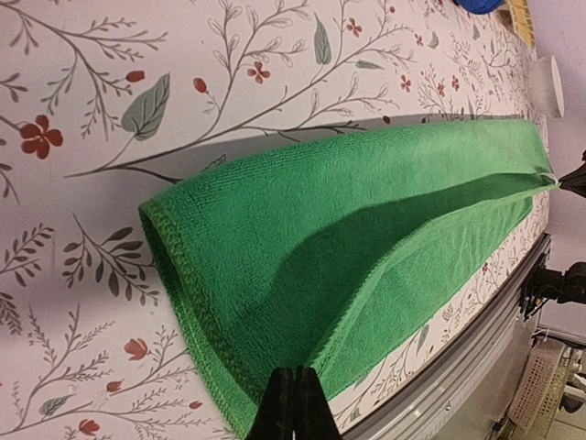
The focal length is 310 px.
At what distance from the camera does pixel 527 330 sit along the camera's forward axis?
58.7 centimetres

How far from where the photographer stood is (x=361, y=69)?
18.9 cm

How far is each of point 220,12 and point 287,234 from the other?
0.12m

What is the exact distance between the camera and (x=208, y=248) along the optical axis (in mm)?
126

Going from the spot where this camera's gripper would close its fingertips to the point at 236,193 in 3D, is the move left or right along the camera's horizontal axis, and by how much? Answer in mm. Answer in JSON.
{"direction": "left", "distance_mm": 24}

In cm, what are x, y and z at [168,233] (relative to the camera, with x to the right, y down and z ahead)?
(-4.8, 0.7, 11.6)

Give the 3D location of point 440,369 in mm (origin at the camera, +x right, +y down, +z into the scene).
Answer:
(178, 182, 309)

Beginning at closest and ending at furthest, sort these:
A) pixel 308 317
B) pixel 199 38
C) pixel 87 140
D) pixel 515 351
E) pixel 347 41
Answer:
pixel 87 140 < pixel 199 38 < pixel 308 317 < pixel 347 41 < pixel 515 351

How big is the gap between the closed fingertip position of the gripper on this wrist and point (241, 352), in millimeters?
43

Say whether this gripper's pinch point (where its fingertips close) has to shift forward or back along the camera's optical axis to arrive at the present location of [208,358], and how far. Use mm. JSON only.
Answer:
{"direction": "forward", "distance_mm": 53}

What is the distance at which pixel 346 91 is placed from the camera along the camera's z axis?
0.18 m

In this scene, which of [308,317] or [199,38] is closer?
[199,38]

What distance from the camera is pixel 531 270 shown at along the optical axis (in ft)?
1.66

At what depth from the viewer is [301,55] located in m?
0.16

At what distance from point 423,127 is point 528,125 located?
1.123ft

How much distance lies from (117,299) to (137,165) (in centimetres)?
6.1

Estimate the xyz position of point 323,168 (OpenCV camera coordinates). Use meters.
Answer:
(0.018, -0.026, 0.167)

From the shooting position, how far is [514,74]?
38.8 centimetres

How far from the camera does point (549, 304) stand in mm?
631

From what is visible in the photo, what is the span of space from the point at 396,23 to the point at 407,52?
26 millimetres

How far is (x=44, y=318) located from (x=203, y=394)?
0.307 feet

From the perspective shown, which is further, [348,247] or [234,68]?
[348,247]

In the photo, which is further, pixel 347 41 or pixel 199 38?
pixel 347 41

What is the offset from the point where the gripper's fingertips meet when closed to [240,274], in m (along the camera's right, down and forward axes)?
(-0.022, -0.026, 0.042)

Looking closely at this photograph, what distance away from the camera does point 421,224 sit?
0.732 ft

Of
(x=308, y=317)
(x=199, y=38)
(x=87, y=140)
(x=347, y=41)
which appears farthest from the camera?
(x=347, y=41)

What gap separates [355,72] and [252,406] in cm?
21.8
